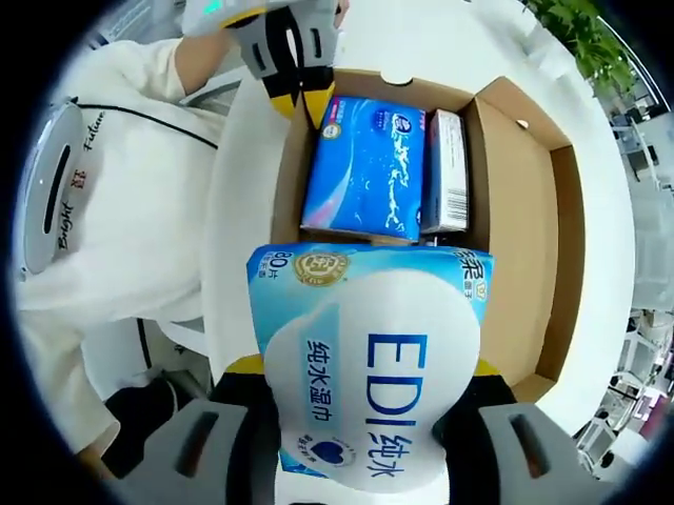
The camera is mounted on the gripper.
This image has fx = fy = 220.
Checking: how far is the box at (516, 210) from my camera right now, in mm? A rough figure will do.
155 millimeters.
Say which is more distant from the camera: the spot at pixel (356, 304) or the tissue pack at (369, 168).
The tissue pack at (369, 168).
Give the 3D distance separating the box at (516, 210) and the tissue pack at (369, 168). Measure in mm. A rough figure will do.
135 millimeters.
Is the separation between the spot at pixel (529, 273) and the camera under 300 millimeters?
Yes.
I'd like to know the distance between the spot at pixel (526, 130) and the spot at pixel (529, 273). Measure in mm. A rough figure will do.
163 millimeters.
